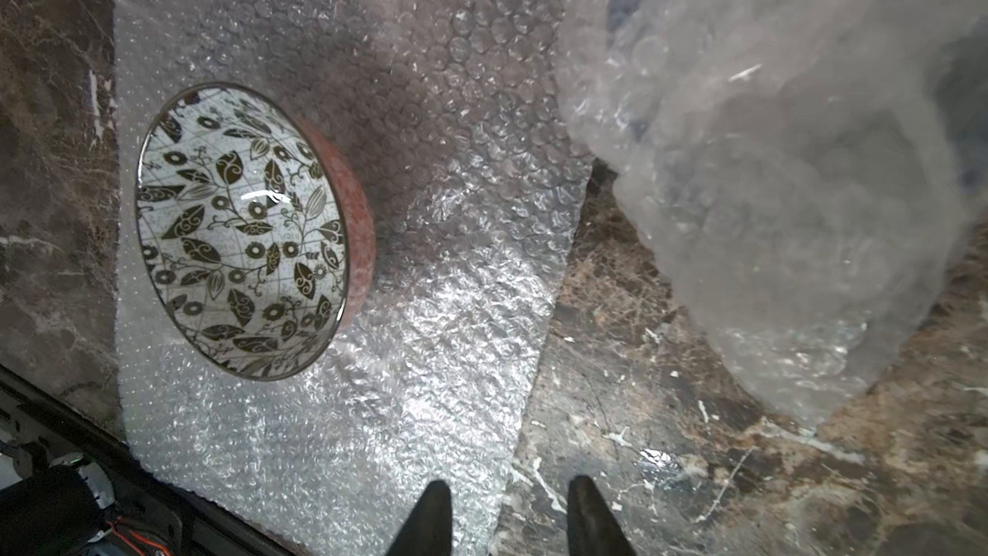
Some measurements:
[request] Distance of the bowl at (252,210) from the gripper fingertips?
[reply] About 8.0 inches.
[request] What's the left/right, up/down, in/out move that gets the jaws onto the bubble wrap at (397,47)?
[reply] 2.3 inches left; 4.1 inches up; 6.0 inches forward.
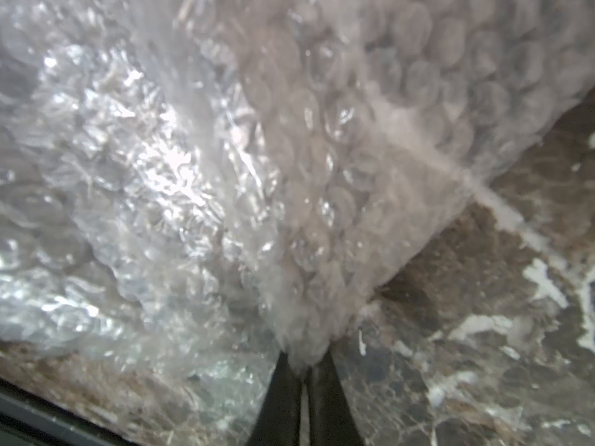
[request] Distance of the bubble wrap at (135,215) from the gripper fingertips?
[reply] About 2.7 inches.
